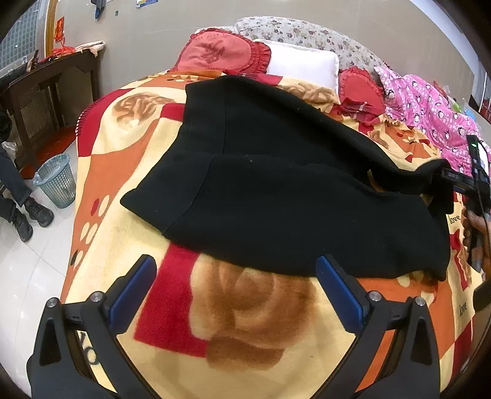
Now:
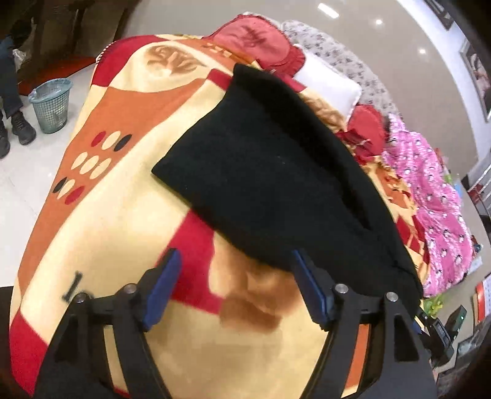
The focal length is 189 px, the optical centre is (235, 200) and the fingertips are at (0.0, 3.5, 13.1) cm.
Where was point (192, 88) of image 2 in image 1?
[149, 132]
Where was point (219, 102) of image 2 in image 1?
[177, 134]
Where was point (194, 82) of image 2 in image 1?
[152, 125]
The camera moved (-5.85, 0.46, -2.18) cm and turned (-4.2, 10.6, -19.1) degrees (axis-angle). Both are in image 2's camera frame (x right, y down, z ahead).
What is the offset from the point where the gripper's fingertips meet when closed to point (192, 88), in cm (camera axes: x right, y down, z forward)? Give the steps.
Same point in image 1: (149, 132)
Lens distortion: large, but it mostly cancels out here
Without the rotation = (149, 132) rotated by (4.2, -10.6, 19.1) degrees = (134, 74)
Disparity in x = 134 - 192 = -58 px
Pixels from centre = 134 - 235 = -101 px
Depth = (focal length * move right - pixels from centre * move ahead) / disparity = (189 * (-5.85) - (-101) * (-2.18)) / (-58) = (-1105.65 - 220.18) / (-58) = -1325.83 / (-58) = 22.9 cm
Right of the camera ≈ -6.1 cm
Down from the camera ≈ -16.0 cm
Offset = (right, down, depth) - fingertips = (-6.1, -16.0, 22.9) - (0.0, 3.5, 13.1) = (-6.1, -19.5, 9.8) cm
Between the fingers? no
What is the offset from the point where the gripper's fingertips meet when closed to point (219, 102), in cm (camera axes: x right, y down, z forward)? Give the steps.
Same point in image 1: (177, 134)
Lens distortion: large, but it mostly cancels out here
Without the rotation = (177, 134) rotated by (4.2, -10.6, 19.1) degrees = (165, 90)
Disparity in x = 165 - 219 = -54 px
Pixels from centre = 165 - 235 = -70 px
Depth = (focal length * move right - pixels from centre * move ahead) / disparity = (189 * (-5.85) - (-70) * (-2.18)) / (-54) = (-1105.65 - 152.6) / (-54) = -1258.25 / (-54) = 23.3 cm
Right of the camera ≈ -2.2 cm
Down from the camera ≈ -13.4 cm
Offset = (right, down, depth) - fingertips = (-2.2, -13.4, 23.3) - (0.0, 3.5, 13.1) = (-2.2, -16.9, 10.2) cm
Between the fingers? no
